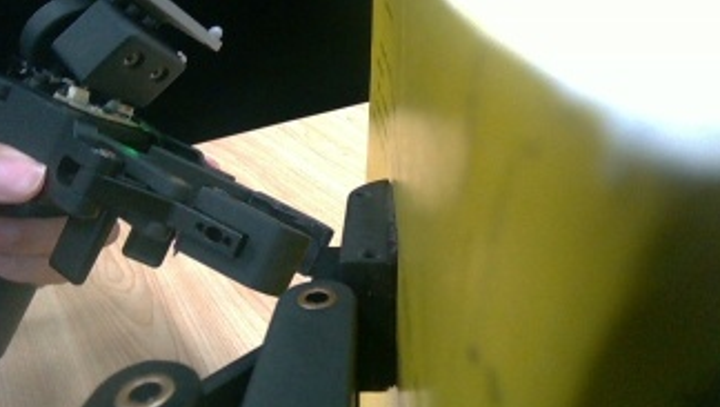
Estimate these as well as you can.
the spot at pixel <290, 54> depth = 138 cm
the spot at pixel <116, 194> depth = 16 cm
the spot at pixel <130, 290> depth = 32 cm
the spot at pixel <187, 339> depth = 29 cm
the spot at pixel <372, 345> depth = 9 cm
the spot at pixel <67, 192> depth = 15 cm
